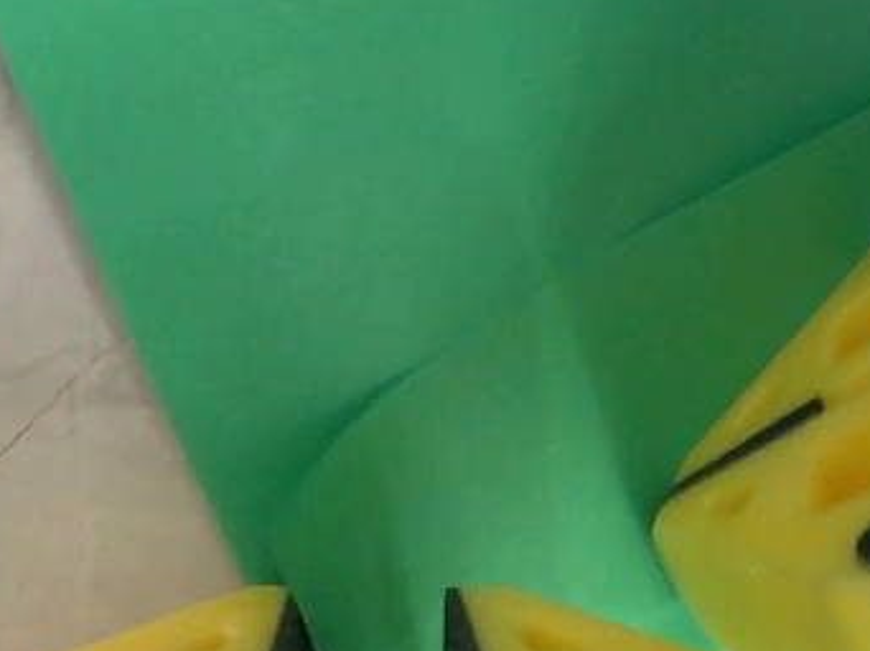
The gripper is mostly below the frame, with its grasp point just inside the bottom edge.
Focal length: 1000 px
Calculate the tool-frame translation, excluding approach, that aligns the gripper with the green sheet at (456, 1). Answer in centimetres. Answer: right: 0.8; up: 5.3
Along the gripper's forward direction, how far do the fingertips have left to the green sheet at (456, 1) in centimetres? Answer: 2.6
